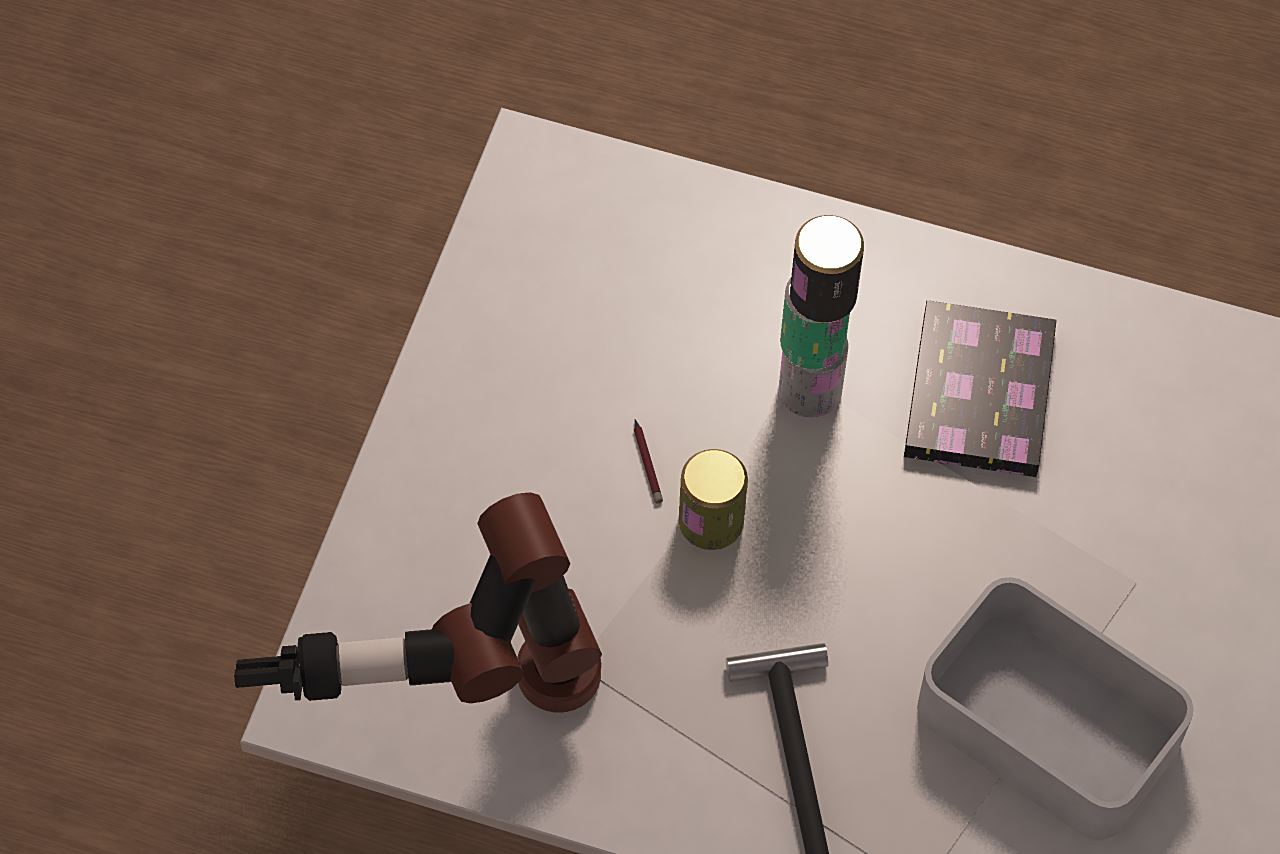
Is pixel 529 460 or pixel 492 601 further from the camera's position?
pixel 529 460

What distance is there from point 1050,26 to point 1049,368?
5.121ft

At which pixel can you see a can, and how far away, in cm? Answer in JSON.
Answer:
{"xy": [826, 268], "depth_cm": 332.0}

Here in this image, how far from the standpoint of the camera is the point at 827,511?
3.55 metres

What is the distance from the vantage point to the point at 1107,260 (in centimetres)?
483.3

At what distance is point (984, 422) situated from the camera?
11.735ft

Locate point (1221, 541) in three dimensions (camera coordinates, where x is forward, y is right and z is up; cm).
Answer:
(354.0, 65.9, -13.0)

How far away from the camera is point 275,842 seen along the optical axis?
4.35m

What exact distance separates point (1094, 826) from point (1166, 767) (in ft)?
0.40

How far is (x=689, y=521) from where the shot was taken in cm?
348.2

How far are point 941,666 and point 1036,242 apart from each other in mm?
1561

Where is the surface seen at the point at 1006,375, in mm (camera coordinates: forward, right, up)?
(3608, 423, 59)

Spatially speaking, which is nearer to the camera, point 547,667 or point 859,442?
point 547,667

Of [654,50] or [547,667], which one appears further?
[654,50]

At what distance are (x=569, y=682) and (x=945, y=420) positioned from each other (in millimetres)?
542

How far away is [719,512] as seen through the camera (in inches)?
135.45

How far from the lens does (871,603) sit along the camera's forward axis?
3.49 metres

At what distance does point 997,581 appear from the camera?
3.41 meters
